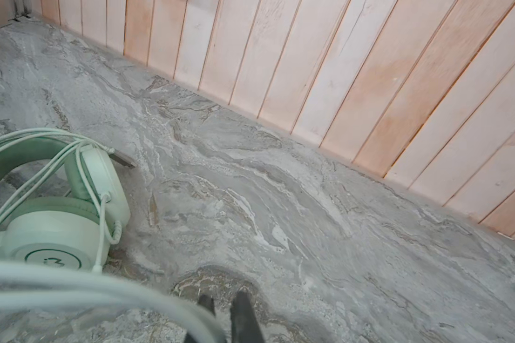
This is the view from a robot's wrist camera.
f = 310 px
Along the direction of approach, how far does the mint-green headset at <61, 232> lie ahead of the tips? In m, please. approximately 0.160 meters
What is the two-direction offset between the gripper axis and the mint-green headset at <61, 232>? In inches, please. 5.7 inches left, then 4.8 inches down
